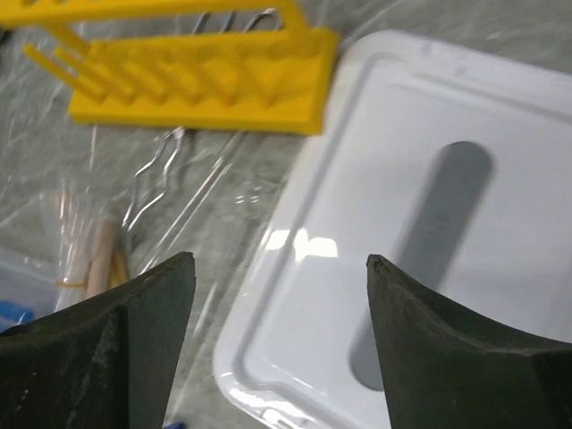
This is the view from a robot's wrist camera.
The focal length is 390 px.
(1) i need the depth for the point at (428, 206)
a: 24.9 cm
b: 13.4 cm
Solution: a
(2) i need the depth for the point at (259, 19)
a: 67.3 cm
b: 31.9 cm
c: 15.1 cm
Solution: b
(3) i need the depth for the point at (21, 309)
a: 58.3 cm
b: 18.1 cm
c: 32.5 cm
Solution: c
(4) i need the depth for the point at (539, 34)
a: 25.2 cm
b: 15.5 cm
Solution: a
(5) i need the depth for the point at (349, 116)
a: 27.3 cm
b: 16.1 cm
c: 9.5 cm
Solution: a
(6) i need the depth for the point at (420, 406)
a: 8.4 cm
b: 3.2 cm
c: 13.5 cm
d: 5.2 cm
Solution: a
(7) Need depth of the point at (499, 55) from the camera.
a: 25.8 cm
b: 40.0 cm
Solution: a
